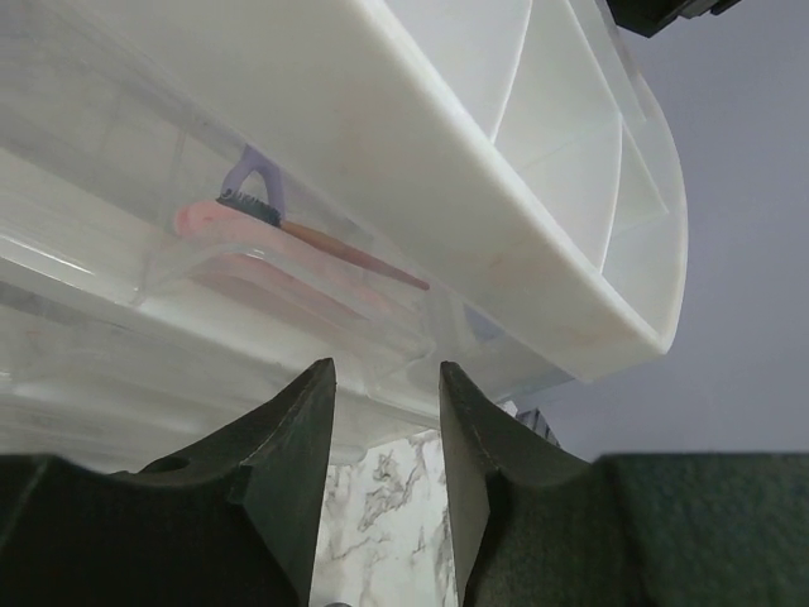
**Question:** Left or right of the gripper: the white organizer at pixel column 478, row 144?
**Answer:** right

